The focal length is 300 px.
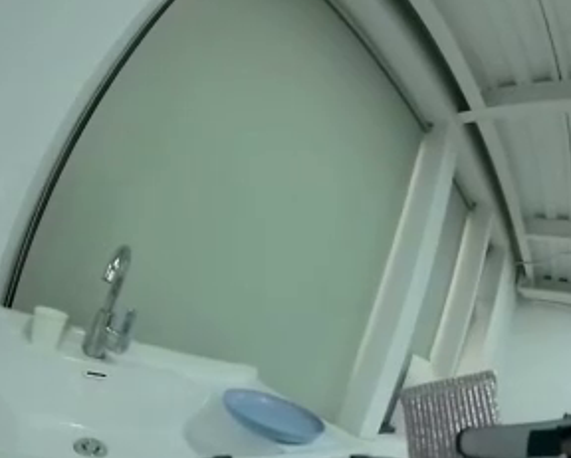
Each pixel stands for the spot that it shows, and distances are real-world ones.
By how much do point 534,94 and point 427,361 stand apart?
2094 mm

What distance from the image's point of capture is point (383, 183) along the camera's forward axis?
1643mm

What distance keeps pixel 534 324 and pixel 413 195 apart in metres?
3.357

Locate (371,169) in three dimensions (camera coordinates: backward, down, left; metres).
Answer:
(-1.567, -0.321, -0.443)

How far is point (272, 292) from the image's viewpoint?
1141 millimetres

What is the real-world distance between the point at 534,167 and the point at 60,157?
3091 millimetres

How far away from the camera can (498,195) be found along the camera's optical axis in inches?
99.11

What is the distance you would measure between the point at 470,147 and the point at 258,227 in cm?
184.6

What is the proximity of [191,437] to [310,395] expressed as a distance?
2.676 ft

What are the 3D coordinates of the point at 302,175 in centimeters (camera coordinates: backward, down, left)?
(-125.8, -22.1, -6.8)

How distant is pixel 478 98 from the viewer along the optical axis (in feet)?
5.678

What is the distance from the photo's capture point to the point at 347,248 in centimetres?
143.7

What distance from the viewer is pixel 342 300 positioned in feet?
4.626

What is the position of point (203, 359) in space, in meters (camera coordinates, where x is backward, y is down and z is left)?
(-0.801, 0.375, 0.247)

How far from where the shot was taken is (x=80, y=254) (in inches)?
28.91

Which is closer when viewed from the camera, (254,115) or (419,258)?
(254,115)

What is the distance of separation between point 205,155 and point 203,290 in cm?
44.2

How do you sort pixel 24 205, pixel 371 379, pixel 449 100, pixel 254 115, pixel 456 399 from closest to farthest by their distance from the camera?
pixel 456 399 → pixel 24 205 → pixel 254 115 → pixel 371 379 → pixel 449 100

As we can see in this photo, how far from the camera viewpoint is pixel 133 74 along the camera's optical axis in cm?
84.8

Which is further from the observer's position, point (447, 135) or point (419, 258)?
point (447, 135)

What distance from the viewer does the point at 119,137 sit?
821 mm

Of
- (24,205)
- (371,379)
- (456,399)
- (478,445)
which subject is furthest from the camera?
(371,379)

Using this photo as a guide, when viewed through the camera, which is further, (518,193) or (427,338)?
(518,193)
